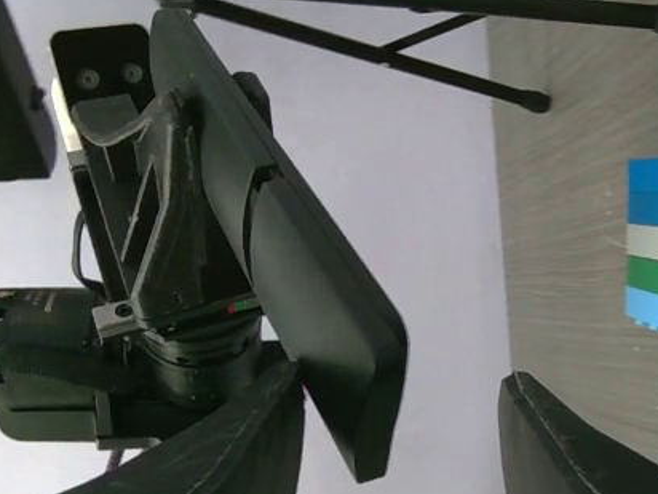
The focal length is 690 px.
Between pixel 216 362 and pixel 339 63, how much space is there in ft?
1.843

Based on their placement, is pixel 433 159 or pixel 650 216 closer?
pixel 650 216

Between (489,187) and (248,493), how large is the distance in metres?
0.734

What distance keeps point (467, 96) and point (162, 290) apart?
0.656 metres

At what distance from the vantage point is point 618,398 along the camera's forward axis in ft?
1.598

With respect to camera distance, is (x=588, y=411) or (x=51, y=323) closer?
(x=51, y=323)

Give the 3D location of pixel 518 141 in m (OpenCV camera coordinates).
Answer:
(0.187, -0.104, 0.673)

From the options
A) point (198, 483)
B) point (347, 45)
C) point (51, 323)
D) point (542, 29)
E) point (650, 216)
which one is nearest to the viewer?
point (198, 483)

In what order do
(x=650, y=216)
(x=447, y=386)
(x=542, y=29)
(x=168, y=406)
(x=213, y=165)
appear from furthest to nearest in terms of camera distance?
(x=447, y=386)
(x=542, y=29)
(x=650, y=216)
(x=168, y=406)
(x=213, y=165)

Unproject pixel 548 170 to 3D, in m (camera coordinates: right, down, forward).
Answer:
(0.196, -0.068, 0.603)

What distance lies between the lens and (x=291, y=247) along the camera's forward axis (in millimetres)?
143

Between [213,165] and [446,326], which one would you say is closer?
[213,165]

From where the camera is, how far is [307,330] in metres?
0.141

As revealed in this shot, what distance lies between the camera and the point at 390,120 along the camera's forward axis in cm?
80.8

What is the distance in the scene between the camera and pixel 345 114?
2.638 feet

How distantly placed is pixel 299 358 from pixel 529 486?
0.196 feet

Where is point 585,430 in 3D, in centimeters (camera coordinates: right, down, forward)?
(3.8, 2.7, 9.7)

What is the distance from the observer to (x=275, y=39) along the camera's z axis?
804 mm

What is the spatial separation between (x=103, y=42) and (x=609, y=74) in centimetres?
34.3

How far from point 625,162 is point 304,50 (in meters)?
0.441

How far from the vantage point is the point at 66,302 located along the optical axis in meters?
0.325

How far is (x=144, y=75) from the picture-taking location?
1.052 ft

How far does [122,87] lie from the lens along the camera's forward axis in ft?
1.042
